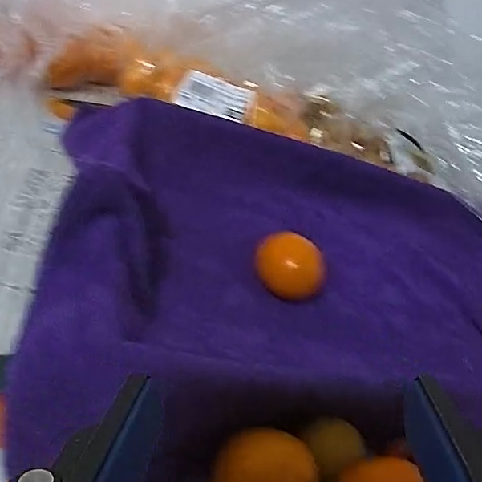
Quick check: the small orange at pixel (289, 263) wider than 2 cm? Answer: Yep
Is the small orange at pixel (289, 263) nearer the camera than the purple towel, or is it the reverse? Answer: The purple towel
